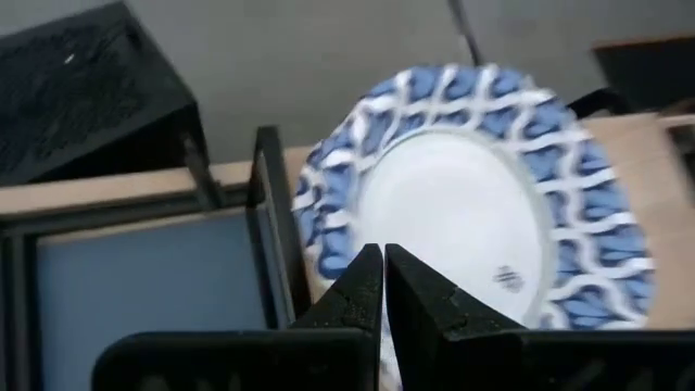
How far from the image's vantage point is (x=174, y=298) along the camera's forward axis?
11.99 inches

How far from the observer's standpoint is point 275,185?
187 millimetres

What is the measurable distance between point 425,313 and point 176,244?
30.3 cm

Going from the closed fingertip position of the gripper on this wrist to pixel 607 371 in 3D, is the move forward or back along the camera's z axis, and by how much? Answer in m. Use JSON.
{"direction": "back", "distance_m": 0.074}

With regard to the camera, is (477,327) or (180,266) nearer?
(477,327)

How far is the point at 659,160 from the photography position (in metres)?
0.326

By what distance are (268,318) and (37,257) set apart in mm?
195

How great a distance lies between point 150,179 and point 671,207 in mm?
474

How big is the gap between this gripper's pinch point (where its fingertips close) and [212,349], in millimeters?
78

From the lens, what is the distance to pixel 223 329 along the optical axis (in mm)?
312

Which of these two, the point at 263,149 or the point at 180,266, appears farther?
the point at 180,266

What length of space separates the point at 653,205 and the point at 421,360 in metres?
0.351

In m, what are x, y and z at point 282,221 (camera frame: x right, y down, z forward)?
(-0.035, 0.012, 0.182)

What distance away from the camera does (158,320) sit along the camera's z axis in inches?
11.69

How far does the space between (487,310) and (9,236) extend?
1.197 feet

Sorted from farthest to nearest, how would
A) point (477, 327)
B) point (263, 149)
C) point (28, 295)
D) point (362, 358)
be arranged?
point (28, 295) > point (263, 149) > point (477, 327) > point (362, 358)

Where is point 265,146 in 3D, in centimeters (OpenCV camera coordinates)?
(-4.6, -2.9, 19.1)

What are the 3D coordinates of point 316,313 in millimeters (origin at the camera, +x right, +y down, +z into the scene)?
(-6, 21, 65)

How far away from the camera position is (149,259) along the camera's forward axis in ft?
1.005

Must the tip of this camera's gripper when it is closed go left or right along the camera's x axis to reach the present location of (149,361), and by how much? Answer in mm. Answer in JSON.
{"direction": "left", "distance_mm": 31}

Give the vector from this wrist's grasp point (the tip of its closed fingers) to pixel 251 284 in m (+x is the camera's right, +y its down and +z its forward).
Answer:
(-0.102, 0.060, 0.215)

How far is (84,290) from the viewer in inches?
11.33

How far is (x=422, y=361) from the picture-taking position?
69 millimetres

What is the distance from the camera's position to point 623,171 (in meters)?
0.309

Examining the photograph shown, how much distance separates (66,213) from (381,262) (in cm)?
32.1

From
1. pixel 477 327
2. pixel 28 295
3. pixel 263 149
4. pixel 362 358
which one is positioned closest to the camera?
pixel 362 358
